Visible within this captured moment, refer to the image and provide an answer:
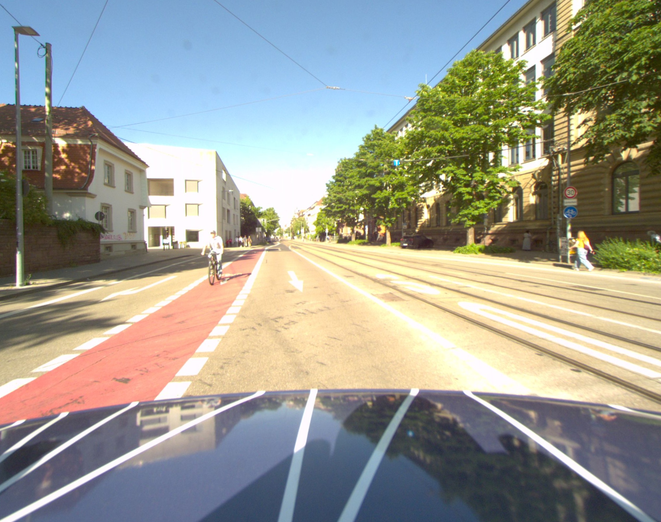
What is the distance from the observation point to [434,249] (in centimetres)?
3179

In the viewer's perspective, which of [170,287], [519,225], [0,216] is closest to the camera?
[170,287]

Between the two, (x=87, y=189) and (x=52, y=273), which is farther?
(x=87, y=189)

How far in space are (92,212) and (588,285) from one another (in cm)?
2513

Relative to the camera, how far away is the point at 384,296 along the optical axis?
8.13m

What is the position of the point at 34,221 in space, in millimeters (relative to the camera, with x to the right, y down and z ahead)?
(-12724, -1709, 12026)

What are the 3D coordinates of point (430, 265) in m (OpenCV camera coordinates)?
(5.09, 0.22, 15.84)

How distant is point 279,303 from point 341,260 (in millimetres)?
12313

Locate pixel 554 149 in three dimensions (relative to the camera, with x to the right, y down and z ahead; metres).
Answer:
(15.45, -7.77, 21.13)

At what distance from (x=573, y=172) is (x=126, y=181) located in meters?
33.0

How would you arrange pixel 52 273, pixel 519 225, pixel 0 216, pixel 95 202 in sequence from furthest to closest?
pixel 519 225, pixel 95 202, pixel 52 273, pixel 0 216

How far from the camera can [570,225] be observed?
21.0 m

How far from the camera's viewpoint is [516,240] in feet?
85.3

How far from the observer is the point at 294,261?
19.1m

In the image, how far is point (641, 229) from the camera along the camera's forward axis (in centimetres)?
1711

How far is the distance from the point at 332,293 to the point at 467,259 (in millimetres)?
14572

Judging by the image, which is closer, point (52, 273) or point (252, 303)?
point (252, 303)

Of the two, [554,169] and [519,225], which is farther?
[519,225]

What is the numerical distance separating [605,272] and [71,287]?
69.4 ft

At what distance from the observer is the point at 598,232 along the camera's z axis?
63.0 ft

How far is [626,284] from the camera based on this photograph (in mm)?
10281

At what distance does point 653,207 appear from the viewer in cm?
1662

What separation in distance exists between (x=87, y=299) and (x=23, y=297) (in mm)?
2327
